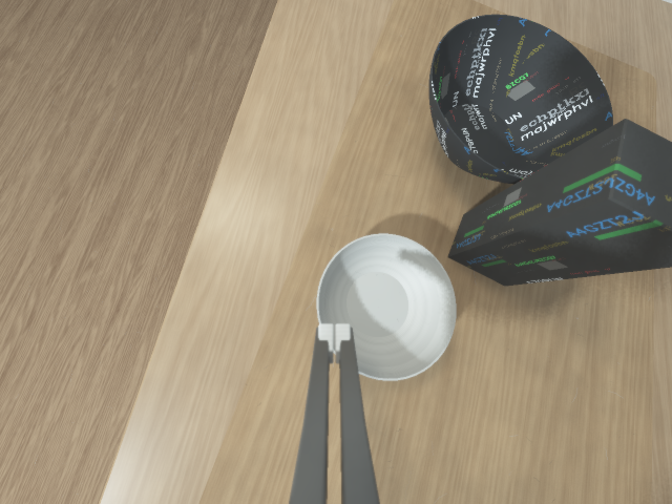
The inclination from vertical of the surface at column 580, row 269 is 0°.
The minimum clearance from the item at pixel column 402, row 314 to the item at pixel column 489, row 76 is 7.2 centimeters.
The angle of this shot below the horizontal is 76°.
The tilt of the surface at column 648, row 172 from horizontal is 0°.
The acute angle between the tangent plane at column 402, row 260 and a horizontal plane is 41°.
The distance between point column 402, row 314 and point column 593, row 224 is 12.8 centimeters.
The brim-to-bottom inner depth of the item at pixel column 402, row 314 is 2.7 centimeters.
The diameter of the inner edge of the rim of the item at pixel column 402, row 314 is 10.0 centimeters.
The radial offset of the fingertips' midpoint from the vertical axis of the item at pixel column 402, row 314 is 4.6 centimeters.
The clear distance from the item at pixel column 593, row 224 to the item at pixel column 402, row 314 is 2.6 centimeters.
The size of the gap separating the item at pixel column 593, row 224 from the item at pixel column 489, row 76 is 0.6 centimeters.
